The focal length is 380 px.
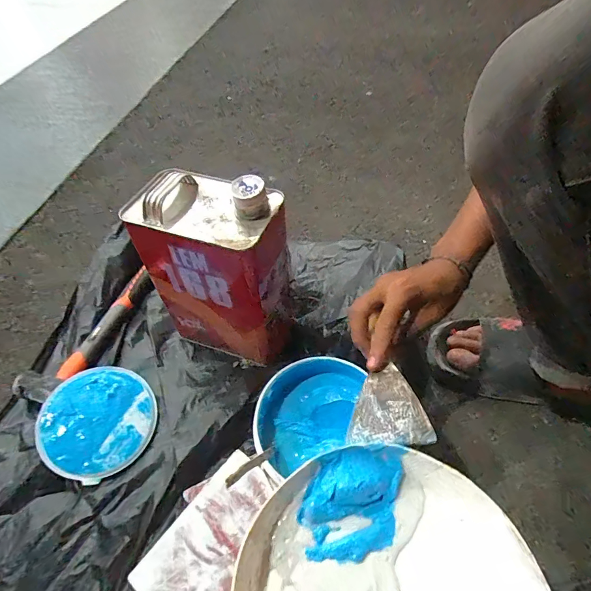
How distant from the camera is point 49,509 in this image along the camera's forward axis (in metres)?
0.452

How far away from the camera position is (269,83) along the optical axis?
1093mm

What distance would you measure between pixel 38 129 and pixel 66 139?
0.061 m

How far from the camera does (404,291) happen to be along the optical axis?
387 mm

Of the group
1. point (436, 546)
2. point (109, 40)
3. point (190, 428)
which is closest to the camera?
point (436, 546)

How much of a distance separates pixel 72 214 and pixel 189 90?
1.911 ft

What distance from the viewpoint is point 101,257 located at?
63.5 centimetres

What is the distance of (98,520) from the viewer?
17.54 inches

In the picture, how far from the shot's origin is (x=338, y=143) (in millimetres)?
930

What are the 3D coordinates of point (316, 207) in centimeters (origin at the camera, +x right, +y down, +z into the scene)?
(4.2, -18.1, 77.9)

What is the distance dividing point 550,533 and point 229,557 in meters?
0.371

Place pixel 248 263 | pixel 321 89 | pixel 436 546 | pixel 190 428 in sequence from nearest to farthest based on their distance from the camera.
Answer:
pixel 436 546 → pixel 248 263 → pixel 190 428 → pixel 321 89

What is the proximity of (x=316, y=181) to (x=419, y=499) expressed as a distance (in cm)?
67.3

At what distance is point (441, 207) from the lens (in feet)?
2.535

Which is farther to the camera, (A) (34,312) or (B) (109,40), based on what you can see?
(B) (109,40)

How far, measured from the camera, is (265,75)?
1102mm

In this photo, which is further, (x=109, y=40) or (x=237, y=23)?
(x=237, y=23)

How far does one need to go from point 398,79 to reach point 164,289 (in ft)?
3.338

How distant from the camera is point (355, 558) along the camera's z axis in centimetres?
28.4

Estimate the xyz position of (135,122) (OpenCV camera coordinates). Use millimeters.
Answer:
(-412, -444, 971)

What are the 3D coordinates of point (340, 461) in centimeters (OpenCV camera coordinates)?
(3.7, 13.7, 31.1)

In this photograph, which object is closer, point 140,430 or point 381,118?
point 140,430

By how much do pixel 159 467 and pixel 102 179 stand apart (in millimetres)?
635
